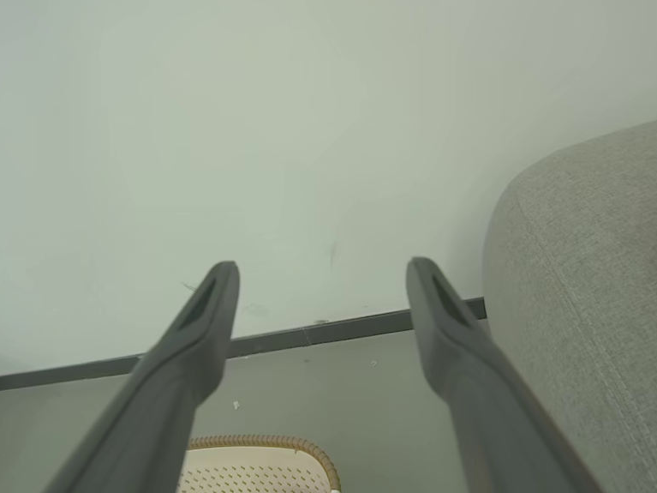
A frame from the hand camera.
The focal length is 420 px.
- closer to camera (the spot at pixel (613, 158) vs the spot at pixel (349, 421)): the spot at pixel (613, 158)
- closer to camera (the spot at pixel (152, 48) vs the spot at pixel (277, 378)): the spot at pixel (152, 48)
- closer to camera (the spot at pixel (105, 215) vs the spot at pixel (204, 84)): the spot at pixel (204, 84)
